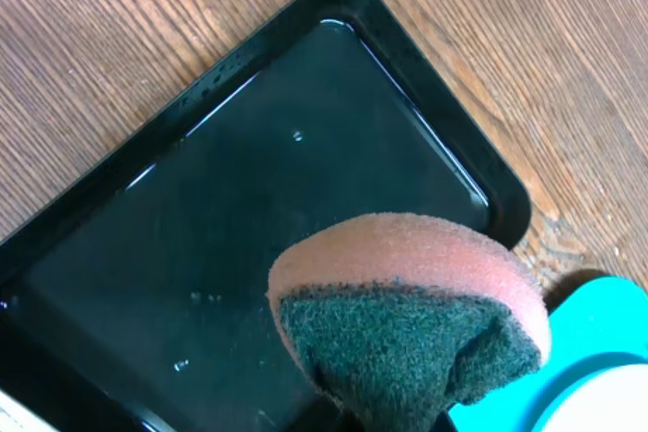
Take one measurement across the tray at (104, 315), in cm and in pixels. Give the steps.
True span ≈ 27.2 cm
Edge pixels: (60, 431), (456, 103)
Apparent span = √((456 - 60)² + (431 - 103)²) = 514 px
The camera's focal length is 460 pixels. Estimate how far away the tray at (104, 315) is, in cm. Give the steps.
Distance from the camera = focal length · true span / apparent span = 460 · 27.2 / 514 = 24.3 cm
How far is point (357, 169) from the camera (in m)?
0.292
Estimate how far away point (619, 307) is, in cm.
35.6
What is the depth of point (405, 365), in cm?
7.3
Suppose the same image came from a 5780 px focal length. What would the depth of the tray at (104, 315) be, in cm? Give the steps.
Distance from the camera = focal length · true span / apparent span = 5780 · 27.2 / 514 = 305.9 cm
